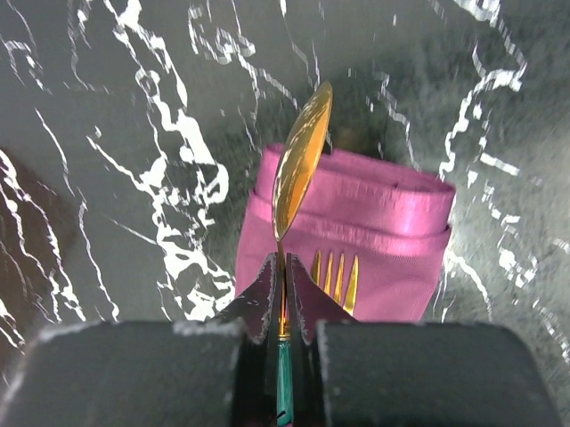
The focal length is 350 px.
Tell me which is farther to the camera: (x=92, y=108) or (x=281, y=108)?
(x=92, y=108)

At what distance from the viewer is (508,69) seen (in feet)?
0.483

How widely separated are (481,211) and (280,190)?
0.099 m

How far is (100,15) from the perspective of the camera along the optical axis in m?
0.187

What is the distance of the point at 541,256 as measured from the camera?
0.520 ft

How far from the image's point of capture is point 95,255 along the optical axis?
220 millimetres

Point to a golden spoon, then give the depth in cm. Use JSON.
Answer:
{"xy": [301, 165], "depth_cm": 12.3}

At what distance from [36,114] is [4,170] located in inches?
1.87

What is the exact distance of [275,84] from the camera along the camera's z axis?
0.172m

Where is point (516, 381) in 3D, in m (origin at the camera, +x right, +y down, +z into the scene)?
(0.020, 0.014, 0.030)

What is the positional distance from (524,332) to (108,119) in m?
0.247

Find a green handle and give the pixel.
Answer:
(282, 382)

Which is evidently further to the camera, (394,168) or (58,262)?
(58,262)

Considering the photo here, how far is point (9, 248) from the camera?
237mm

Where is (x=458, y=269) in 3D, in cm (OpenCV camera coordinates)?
(8.2, 2.6, 16.9)

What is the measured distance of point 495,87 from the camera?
150mm

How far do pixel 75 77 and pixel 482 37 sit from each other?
0.212 m

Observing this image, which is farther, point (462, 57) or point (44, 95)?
point (44, 95)

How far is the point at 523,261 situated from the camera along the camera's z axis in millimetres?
161
